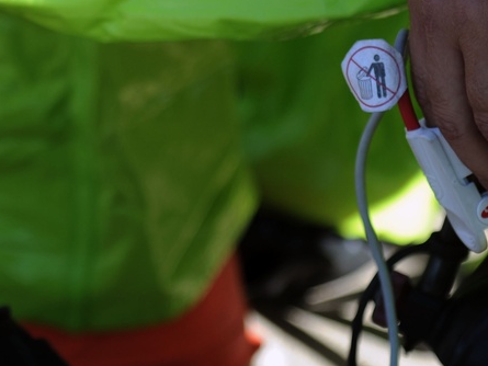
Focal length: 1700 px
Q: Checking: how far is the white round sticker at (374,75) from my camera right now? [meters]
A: The white round sticker at (374,75) sits about 0.697 m away.
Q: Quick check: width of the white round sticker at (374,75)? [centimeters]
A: Around 3.0 cm across.
